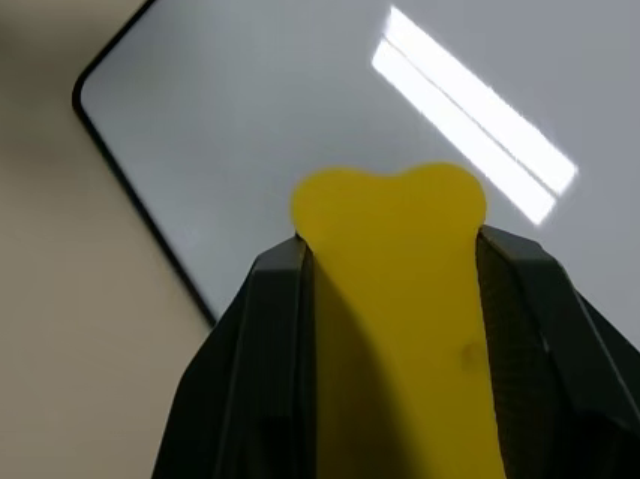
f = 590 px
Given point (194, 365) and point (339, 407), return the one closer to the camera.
point (194, 365)
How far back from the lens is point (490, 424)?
4 inches
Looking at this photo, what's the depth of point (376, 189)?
4 inches
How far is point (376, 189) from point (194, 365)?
2 inches
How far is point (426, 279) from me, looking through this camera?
4 inches
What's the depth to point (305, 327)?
3 inches
